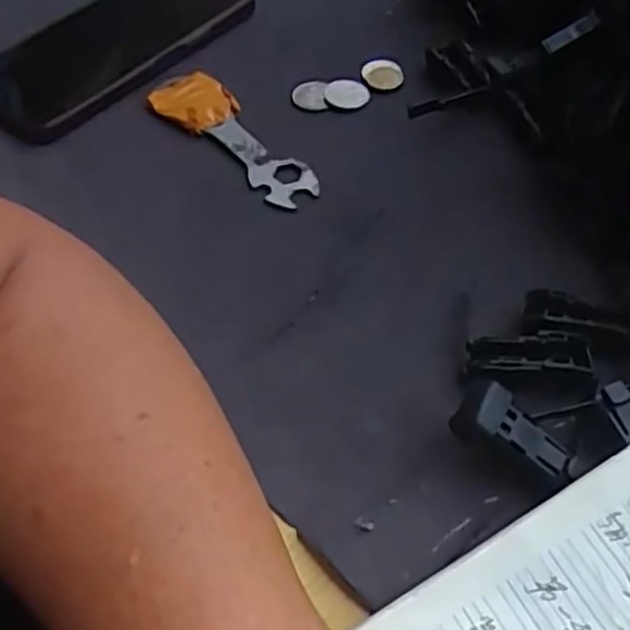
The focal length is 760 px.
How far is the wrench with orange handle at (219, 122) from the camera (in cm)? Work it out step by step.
Opposite edges: (169, 80), (315, 198)
Real size ≈ 9.8 cm
Size in the image = sqrt((315 - 169)^2 + (198 - 80)^2) = 188 px
Distance = focal length * real size / size in the image = 760 * 9.8 / 188 = 39.6 cm
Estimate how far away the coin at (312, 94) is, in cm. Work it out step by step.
Opposite edges: (290, 96), (324, 96)
Real size ≈ 1.9 cm
Size in the image = 324 - 290 = 34 px
Distance = focal length * real size / size in the image = 760 * 1.9 / 34 = 42.5 cm
